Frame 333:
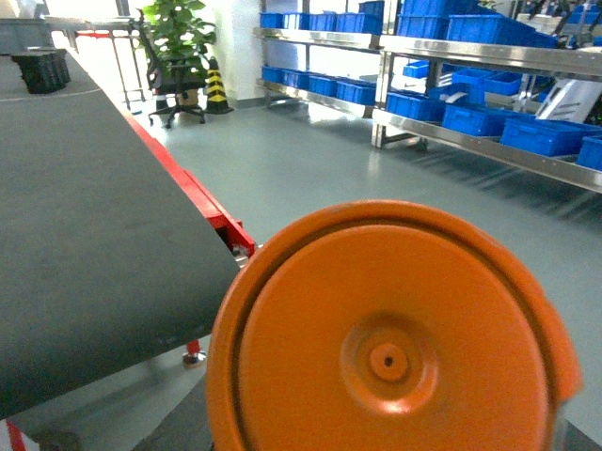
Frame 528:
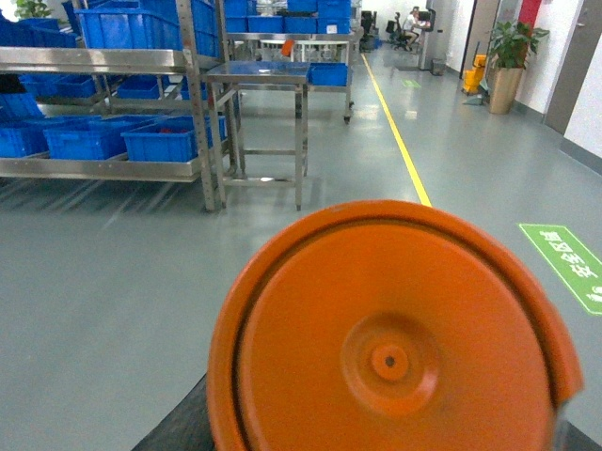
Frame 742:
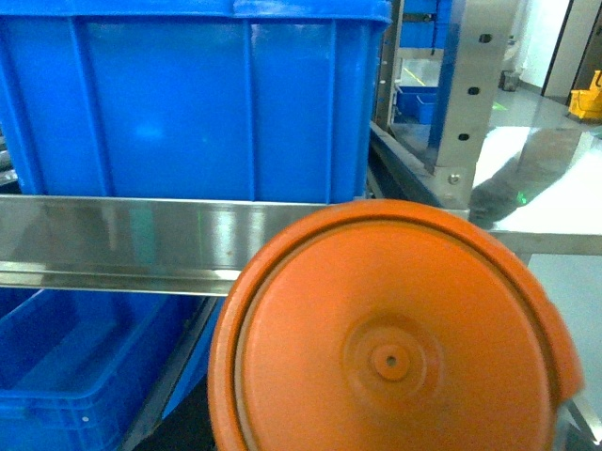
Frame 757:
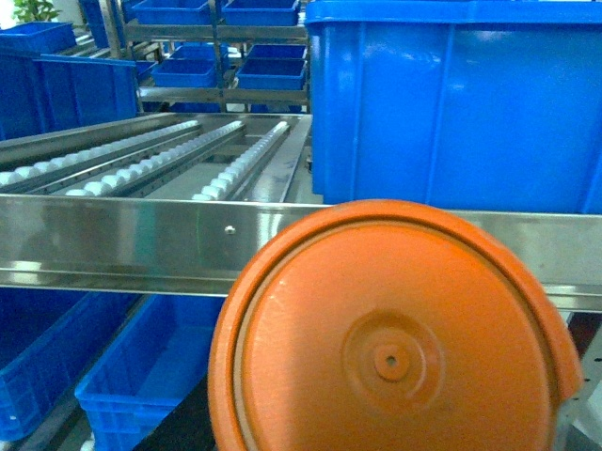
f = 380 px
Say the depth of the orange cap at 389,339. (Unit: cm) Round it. I'd estimate 9 cm.
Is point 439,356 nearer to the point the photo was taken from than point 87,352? yep
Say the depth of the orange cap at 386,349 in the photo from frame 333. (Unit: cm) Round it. It's roughly 7 cm from the lens.
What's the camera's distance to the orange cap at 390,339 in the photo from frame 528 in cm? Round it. I'd say 8 cm.
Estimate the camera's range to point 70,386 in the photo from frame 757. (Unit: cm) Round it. Depth: 82 cm.
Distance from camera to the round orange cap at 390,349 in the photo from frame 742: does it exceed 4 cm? yep
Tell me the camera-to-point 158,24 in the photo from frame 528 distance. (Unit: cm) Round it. 175 cm from the camera.
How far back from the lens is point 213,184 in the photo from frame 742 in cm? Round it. Point 213,184 in the photo from frame 742 sits about 33 cm away.
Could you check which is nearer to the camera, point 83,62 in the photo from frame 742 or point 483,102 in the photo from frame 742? Point 83,62 in the photo from frame 742 is the nearer one.
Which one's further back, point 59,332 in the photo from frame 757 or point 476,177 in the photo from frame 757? Point 59,332 in the photo from frame 757 is the more distant one.
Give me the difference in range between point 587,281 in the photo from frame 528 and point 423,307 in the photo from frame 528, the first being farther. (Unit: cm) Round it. Just about 168 cm.
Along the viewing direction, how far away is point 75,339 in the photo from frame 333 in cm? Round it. About 40 cm from the camera.
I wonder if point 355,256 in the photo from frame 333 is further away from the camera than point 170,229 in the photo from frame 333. nope
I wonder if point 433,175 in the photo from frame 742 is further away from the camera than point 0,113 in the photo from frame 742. yep
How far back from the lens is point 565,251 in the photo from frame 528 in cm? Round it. About 198 cm.
